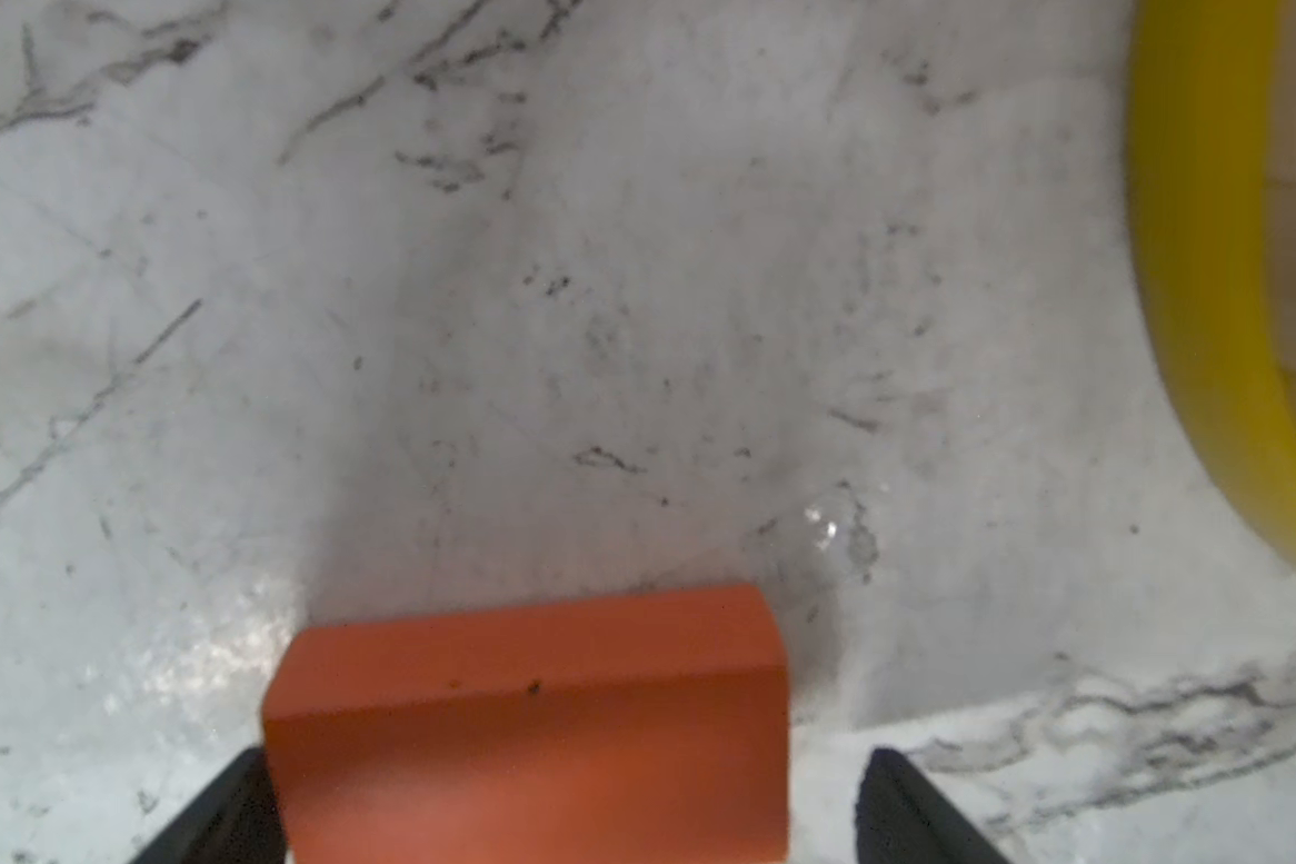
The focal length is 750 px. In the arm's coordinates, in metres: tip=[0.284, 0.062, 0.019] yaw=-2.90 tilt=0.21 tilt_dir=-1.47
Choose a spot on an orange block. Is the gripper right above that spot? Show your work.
Orange block: at (545, 745)
Spot straight below the gripper: (570, 798)
Gap right in the image ≈ -0.003 m
Gap up in the image ≈ 0.011 m
Image right, in the arm's axes = (cos(yaw), sin(yaw)) = (cos(-2.90), sin(-2.90)) = (-0.971, -0.239)
Image up, in the arm's axes = (-sin(yaw), cos(yaw)) = (0.239, -0.971)
Move = gap right × image right + gap up × image up = -0.003 × (-0.971, -0.239) + 0.011 × (0.239, -0.971) = (0.006, -0.010) m
New position = tip + move = (0.284, 0.062) + (0.006, -0.010) = (0.290, 0.052) m
Length of the move = √(0.006² + (-0.010)²) = 0.012 m
Lined up (within 0.02 m)? 0.012 < 0.02, so yes
